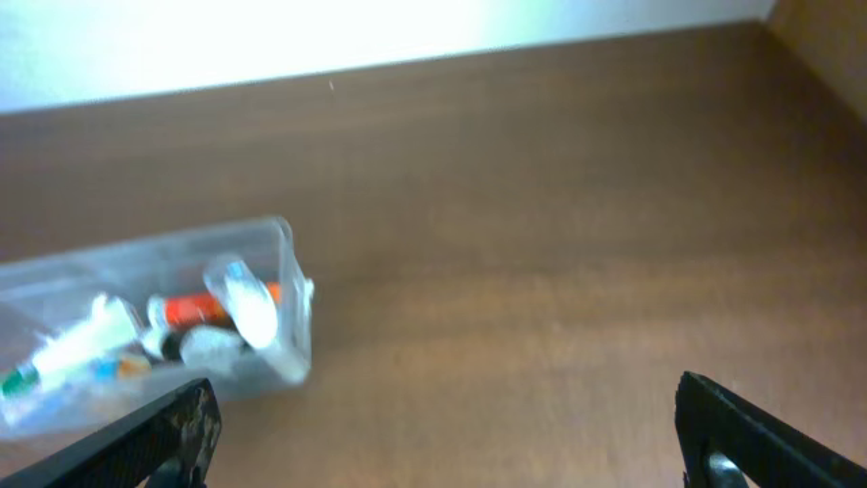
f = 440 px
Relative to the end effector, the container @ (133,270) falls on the left.
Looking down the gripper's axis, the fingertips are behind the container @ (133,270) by 303mm.
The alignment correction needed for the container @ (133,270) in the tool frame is 292mm to the left and 131mm down.
